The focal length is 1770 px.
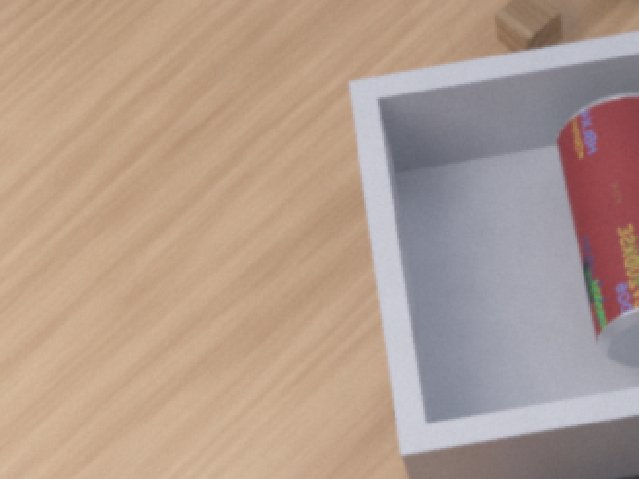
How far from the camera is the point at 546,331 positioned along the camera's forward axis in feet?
2.865

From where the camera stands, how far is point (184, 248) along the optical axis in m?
0.934

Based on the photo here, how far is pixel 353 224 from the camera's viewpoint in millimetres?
925

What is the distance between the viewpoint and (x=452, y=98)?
875mm
